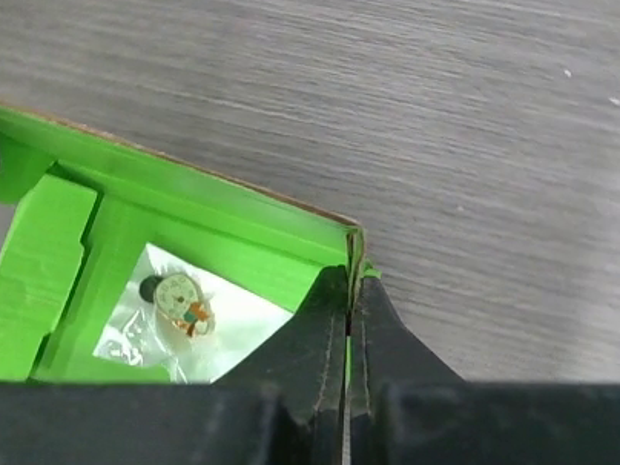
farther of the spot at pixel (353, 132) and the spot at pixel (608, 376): The spot at pixel (353, 132).
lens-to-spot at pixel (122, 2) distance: 0.271 m.
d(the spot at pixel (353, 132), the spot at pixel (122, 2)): 0.123 m.
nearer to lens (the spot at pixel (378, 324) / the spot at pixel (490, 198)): The spot at pixel (378, 324).
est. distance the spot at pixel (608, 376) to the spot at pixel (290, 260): 0.119 m.
